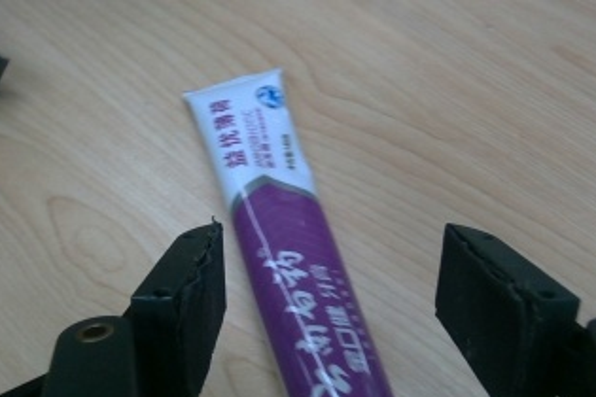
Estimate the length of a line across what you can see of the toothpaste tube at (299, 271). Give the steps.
True size ~ 3.1 cm
Endpoints: (254, 287), (340, 258)
Size in the image = sqrt((340 - 254)**2 + (287 - 258)**2) = 91 px
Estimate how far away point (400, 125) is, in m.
0.188
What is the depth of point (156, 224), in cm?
16.2
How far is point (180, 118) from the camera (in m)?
0.185
